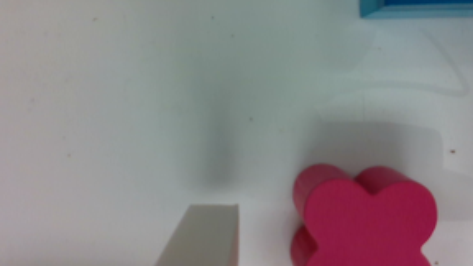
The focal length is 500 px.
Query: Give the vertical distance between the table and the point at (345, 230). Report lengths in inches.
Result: Around 1.0 inches.
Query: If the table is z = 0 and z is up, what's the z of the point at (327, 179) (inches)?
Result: Around 0.9 inches.
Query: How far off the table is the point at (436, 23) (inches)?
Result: Around 0.0 inches.
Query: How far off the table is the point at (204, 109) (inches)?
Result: Around 0.0 inches.
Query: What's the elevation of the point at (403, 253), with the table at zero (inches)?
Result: Around 1.0 inches.
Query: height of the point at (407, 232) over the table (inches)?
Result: Around 1.0 inches.
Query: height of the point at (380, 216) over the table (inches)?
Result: Around 1.0 inches.
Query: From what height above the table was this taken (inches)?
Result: Around 6.7 inches.
